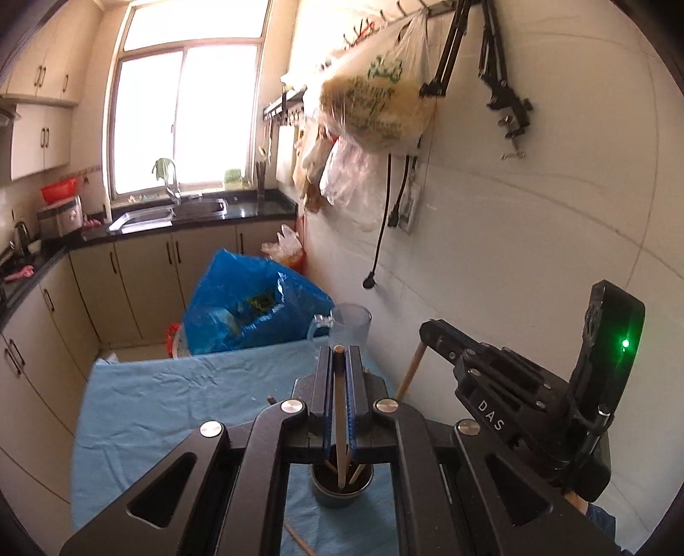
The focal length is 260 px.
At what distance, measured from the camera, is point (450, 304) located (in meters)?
0.509

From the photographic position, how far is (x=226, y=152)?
1.597m

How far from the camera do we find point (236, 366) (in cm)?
53.5

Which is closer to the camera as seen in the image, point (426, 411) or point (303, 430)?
point (303, 430)

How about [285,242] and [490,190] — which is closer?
[490,190]

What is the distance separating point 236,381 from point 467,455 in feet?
1.756

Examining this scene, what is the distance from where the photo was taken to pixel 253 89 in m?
1.415

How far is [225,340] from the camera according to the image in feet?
2.419

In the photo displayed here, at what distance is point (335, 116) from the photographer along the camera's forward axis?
448 mm

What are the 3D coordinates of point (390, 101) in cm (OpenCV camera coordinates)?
(9.4, -34.4, 39.6)

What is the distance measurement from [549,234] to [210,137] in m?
1.982

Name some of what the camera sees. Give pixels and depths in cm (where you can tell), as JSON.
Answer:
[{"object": "blue plastic bag", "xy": [248, 308], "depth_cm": 84.5}, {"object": "dark cup", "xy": [342, 492], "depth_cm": 26.5}, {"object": "loose chopstick", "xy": [299, 541]}, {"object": "wooden chopstick", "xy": [340, 419]}, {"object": "blue-covered table", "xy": [171, 406], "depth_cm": 40.3}]

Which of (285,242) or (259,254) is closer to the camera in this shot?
(285,242)

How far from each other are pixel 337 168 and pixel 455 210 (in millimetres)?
313

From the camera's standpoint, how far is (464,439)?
6.0 cm

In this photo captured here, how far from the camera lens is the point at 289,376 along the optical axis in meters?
0.538

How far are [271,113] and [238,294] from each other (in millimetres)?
1161

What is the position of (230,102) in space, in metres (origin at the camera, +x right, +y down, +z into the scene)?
(-0.776, -1.312, 1.414)
